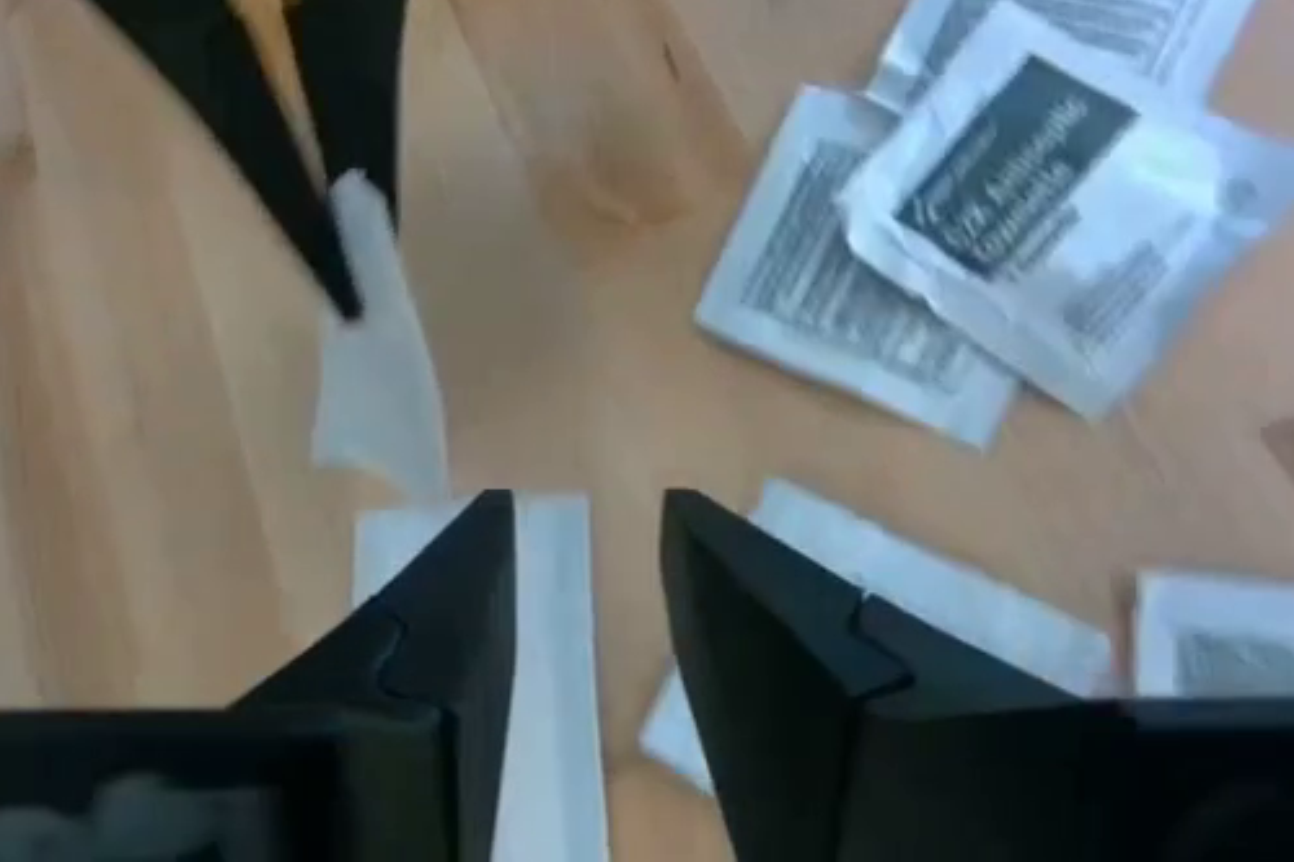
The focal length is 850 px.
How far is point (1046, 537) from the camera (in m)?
0.14
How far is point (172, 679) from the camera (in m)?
0.20
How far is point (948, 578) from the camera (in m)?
0.14
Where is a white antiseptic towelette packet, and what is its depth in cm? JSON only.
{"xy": [1062, 200], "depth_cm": 13.9}
